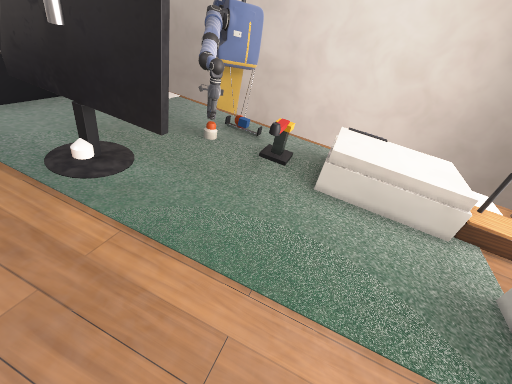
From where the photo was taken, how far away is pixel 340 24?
2.723 m

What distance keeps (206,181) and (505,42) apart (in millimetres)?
3116

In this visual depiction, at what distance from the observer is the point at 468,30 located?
7.783ft

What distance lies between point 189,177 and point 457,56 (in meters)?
2.978

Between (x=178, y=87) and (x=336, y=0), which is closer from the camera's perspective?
(x=336, y=0)

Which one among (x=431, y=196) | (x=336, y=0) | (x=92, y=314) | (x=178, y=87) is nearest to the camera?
(x=92, y=314)

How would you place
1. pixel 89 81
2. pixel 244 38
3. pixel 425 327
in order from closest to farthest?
1. pixel 425 327
2. pixel 89 81
3. pixel 244 38

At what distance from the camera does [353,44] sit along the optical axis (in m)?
2.760

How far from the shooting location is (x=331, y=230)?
0.987 meters

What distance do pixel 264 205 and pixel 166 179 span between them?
0.421 metres

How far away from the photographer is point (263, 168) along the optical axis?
1291 millimetres

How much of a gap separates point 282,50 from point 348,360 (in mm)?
3257

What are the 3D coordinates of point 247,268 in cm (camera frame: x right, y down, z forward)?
(-2.6, 23.0, 75.2)

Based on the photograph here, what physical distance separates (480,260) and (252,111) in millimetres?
3068

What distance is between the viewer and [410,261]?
932 millimetres

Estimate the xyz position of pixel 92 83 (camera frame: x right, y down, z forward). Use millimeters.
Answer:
(-552, -366, 842)

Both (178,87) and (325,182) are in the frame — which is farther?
(178,87)

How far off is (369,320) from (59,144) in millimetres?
1356

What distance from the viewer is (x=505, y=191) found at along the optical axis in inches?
112.09

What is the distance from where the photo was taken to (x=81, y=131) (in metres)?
0.966

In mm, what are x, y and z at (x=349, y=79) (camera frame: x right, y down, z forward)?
(1096, -1319, 2927)

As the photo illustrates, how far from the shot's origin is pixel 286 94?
3276 millimetres

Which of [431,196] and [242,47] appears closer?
[431,196]
